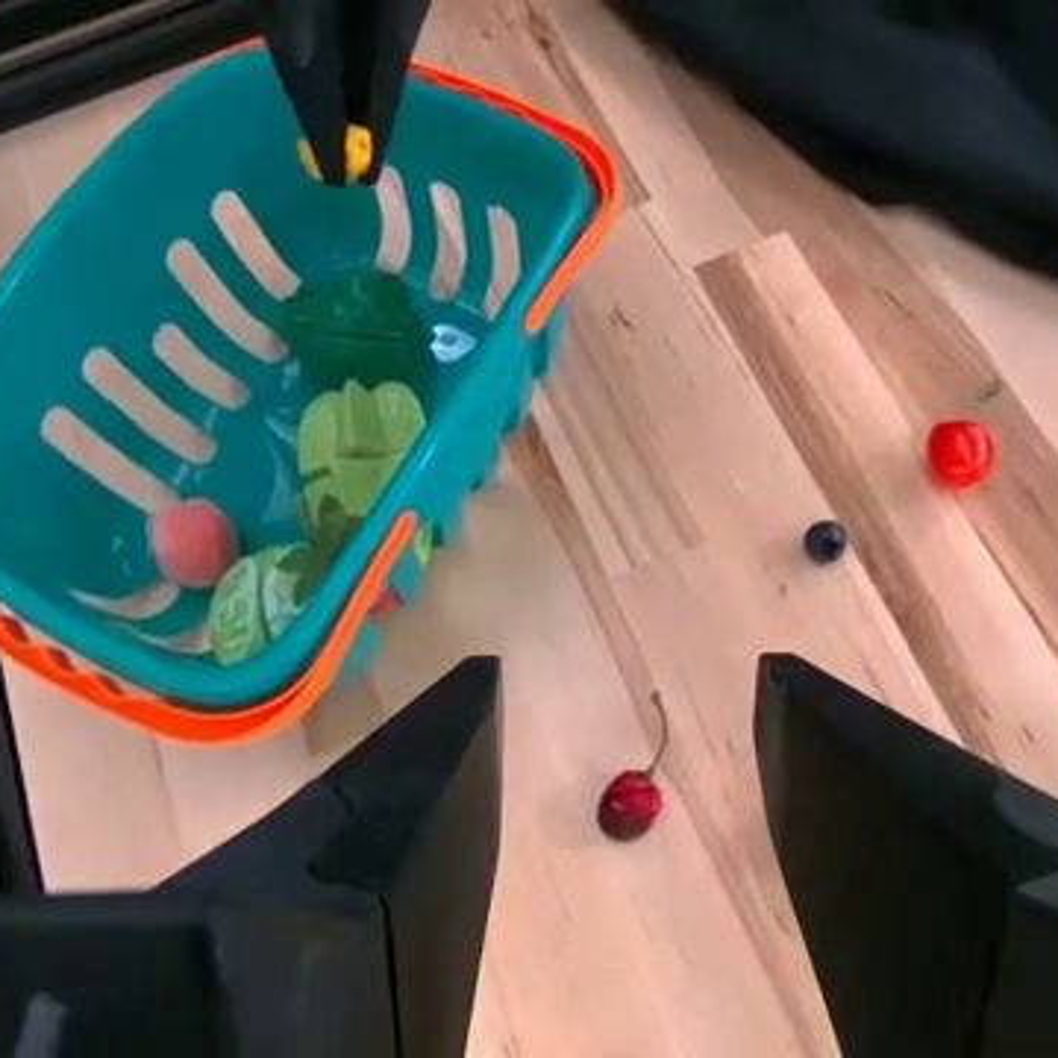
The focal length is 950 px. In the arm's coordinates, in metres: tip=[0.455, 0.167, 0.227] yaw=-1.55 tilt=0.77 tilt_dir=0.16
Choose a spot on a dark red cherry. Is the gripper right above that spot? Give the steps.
Dark red cherry: pixel (627, 800)
Going straight down, the gripper lands at: (674, 849)
Error right in the picture ≈ -0.015 m
Error up in the picture ≈ 0.014 m
Picture right, in the arm's axes = (cos(yaw), sin(yaw)) = (cos(-1.55), sin(-1.55)) = (0.021, -1.000)
Picture up, in the arm's axes = (-sin(yaw), cos(yaw)) = (1.000, 0.021)
Move = error right · picture right + error up · picture up = -0.015 · (0.021, -1.000) + 0.014 · (1.000, 0.021) = (0.014, 0.015) m
New position = tip + move = (0.455, 0.167) + (0.014, 0.015) = (0.469, 0.182) m
Length of the move = √(0.014² + 0.015²) = 0.021 m
Lined up (within 0.02 m)? 0.021 ≥ 0.02, so no
